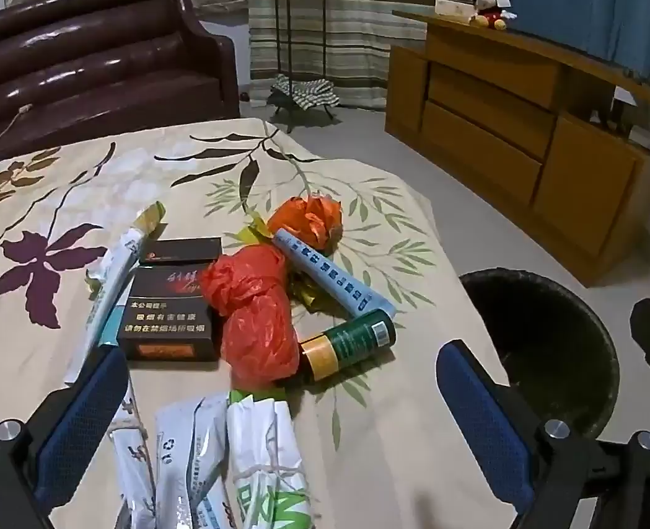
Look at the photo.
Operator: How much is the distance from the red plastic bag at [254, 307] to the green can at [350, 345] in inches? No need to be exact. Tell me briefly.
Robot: 2 inches or so.
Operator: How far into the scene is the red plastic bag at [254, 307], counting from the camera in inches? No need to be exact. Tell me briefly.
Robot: It's 7 inches away.
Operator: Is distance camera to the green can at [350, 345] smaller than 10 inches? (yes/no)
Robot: Yes.
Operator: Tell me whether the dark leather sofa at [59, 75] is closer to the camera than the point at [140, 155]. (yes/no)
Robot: No.
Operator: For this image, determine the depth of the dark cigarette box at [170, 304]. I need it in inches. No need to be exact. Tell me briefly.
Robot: About 8 inches from the camera.
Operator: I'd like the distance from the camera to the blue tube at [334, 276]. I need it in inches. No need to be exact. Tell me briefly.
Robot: Around 9 inches.
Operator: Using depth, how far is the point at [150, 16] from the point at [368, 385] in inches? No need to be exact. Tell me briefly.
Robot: approx 93 inches
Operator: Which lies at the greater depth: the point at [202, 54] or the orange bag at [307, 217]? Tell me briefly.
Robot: The point at [202, 54].
